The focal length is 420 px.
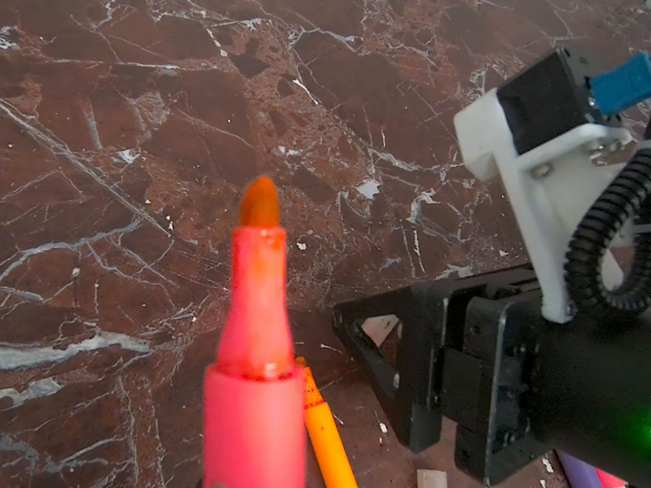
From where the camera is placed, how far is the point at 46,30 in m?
0.26

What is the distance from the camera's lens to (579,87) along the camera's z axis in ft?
0.54

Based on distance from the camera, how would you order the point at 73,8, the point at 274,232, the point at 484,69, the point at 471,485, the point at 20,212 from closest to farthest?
the point at 274,232 → the point at 20,212 → the point at 471,485 → the point at 73,8 → the point at 484,69

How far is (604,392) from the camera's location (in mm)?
154

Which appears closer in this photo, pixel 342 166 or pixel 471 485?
pixel 471 485

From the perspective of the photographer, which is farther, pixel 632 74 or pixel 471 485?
pixel 471 485

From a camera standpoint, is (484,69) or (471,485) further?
(484,69)

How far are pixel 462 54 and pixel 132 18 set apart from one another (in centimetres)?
32.0

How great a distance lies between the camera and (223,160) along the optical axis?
279 mm

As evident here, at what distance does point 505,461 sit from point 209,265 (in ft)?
0.55

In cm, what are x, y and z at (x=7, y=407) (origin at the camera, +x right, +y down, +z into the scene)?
(-14.7, 7.1, 16.8)

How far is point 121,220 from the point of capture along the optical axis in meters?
0.23

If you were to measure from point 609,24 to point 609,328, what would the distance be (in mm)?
623

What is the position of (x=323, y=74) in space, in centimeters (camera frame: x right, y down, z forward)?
(-0.5, -13.2, 35.9)

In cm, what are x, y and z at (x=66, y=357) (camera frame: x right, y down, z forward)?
(-12.9, 5.3, 18.7)

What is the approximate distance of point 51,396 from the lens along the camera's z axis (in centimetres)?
17.8

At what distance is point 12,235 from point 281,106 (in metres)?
0.20

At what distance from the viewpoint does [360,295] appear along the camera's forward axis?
0.28 meters

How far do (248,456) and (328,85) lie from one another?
1.104 ft

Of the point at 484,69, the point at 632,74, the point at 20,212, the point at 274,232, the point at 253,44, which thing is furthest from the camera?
the point at 484,69

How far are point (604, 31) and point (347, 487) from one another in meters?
0.66

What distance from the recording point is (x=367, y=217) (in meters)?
0.31

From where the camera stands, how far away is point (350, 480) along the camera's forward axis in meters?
0.21
